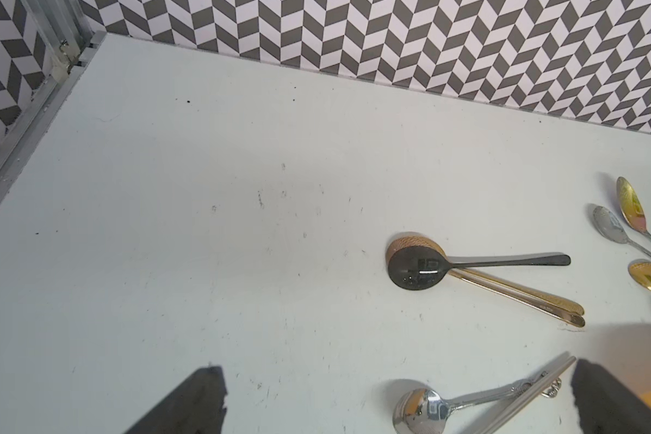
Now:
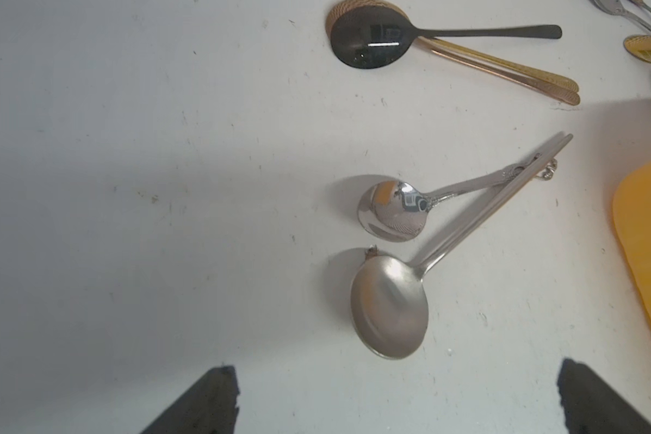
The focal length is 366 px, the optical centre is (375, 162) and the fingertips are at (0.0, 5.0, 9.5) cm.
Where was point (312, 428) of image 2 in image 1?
out of view
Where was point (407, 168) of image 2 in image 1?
[435, 376]
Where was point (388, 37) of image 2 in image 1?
[429, 267]
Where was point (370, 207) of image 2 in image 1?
[402, 418]
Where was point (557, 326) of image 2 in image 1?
out of view
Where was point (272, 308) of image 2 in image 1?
out of view
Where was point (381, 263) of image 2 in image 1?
out of view
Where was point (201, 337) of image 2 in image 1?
out of view
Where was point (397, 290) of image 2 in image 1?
out of view
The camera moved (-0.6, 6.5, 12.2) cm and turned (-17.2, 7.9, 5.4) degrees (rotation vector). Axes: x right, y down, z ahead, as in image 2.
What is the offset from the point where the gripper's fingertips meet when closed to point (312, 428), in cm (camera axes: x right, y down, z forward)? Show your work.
Same point in image 1: out of view, so can't triangulate
Estimated depth ≈ 17.9 cm
Right of the camera ≈ -3.1 cm
Down from the camera ≈ 12.2 cm
From the fingertips = (right, down, depth) − fingertips = (-3.1, 12.2, 17.9) − (0.0, 5.0, 9.5) = (-3.1, 7.2, 8.4) cm
Is that point where the fingertips would close? no
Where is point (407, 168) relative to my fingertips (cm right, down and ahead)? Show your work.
Same point in image 1: (435, 376)
Lens distortion: small, but non-square pixels can throw off triangulation
Estimated depth ≈ 24.3 cm
Right of the camera = (x − centre x) × depth / focal length = (407 − 375) × 24.3 / 366 = 2.1 cm
Down from the camera = (y − centre y) × depth / focal length = (168 − 162) × 24.3 / 366 = 0.4 cm
From the fingertips = (right, down, depth) − fingertips = (2.1, 0.4, 24.3) − (0.0, 5.0, 9.5) = (2.1, -4.6, 14.8) cm
Is that point where the fingertips would close? no
